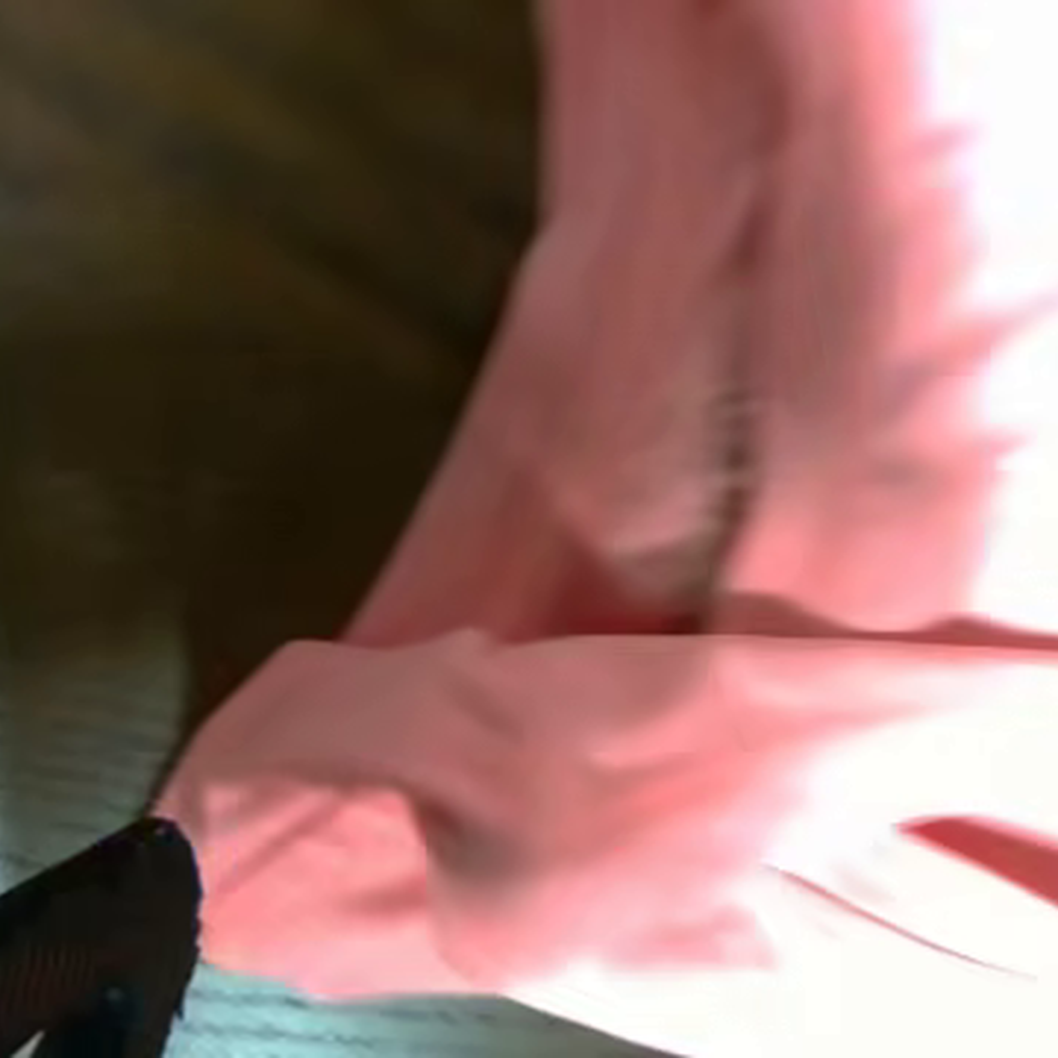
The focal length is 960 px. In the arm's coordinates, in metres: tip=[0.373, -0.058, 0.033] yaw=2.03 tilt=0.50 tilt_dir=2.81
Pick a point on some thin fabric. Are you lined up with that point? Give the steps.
Thin fabric: at (1015, 398)
Where the gripper would land: (502, 733)
Gap right in the image ≈ 0.089 m
Gap up in the image ≈ 0.050 m
Image right, in the arm's axes = (cos(yaw), sin(yaw)) = (cos(2.03), sin(2.03)) = (-0.443, 0.896)
Image up, in the arm's axes = (-sin(yaw), cos(yaw)) = (-0.896, -0.443)
Move = gap right * image right + gap up * image up = 0.089 * (-0.443, 0.896) + 0.050 * (-0.896, -0.443) = (-0.084, 0.058) m
Goal = tip + move = (0.373, -0.058) + (-0.084, 0.058) = (0.289, 0.000) m
Distance to move = sqrt((-0.084)^2 + 0.058^2) = 0.102 m
Lined up (within 0.02 m)? 0.102 >= 0.02, so no
